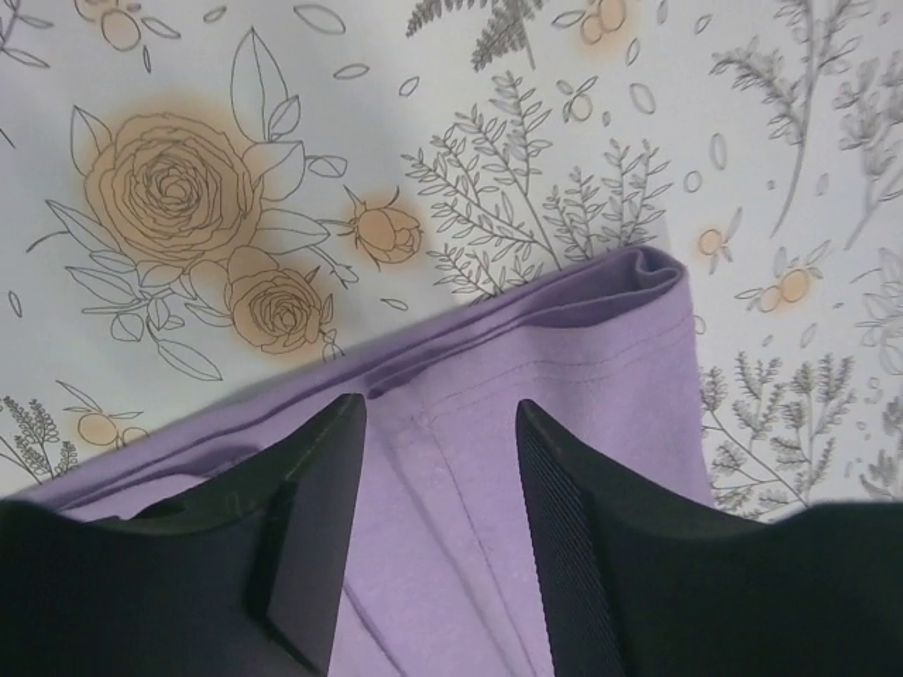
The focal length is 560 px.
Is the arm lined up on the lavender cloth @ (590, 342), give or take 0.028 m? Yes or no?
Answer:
No
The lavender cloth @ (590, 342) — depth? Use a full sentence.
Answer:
The lavender cloth @ (590, 342) appears at a camera distance of 0.168 m.
